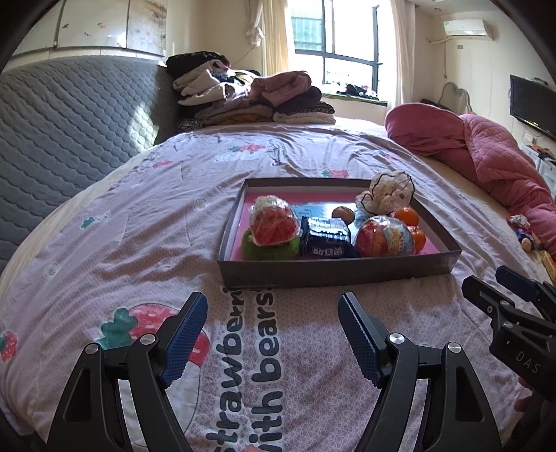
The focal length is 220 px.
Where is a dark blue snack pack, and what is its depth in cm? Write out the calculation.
Position in the image: (326, 240)
Edge pixels: (300, 237), (350, 238)
Size in pixels = sqrt((350 - 300)^2 + (238 - 237)^2) = 50 px
Real size: about 5.7 cm
Distance from the camera = focal length * real size / size in pixels = 220 * 5.7 / 50 = 25.1 cm
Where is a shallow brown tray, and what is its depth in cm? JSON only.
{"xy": [333, 273], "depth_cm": 20.5}
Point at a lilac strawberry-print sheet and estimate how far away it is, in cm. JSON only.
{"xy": [139, 216], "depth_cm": 33.1}
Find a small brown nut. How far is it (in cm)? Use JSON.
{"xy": [342, 214], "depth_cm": 27.8}
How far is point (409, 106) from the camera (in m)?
0.674
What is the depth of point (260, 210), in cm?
22.9
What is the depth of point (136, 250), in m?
0.256
